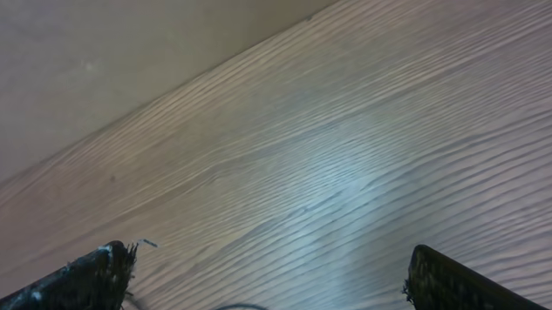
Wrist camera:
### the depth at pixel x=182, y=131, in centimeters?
Roughly 44.1 centimetres.

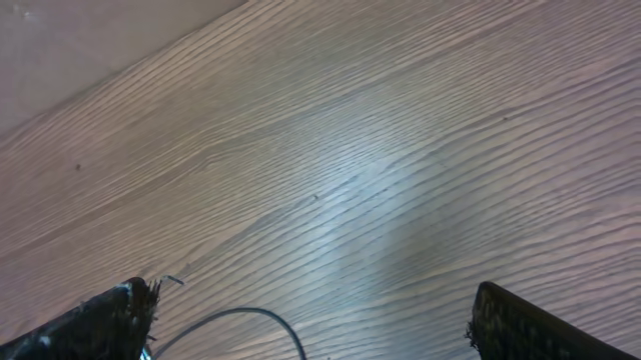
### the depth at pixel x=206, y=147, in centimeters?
Roughly 38.8 centimetres.

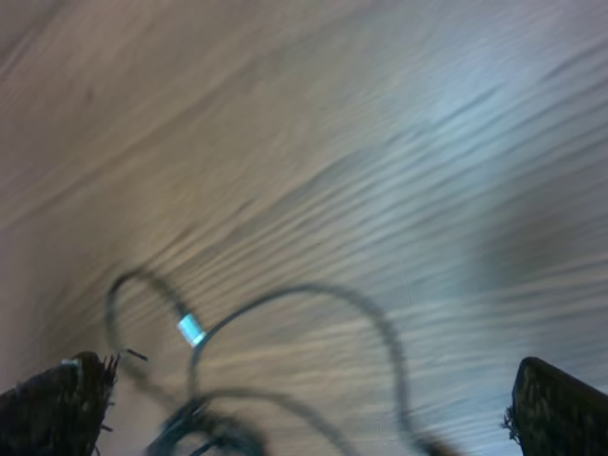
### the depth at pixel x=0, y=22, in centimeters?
Roughly 40.7 centimetres.

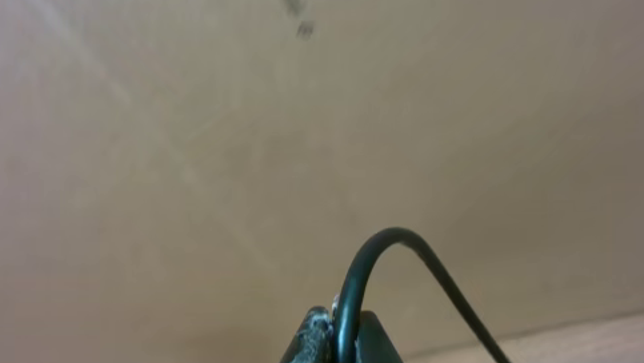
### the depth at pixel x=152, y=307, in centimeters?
Roughly 64.0 centimetres.

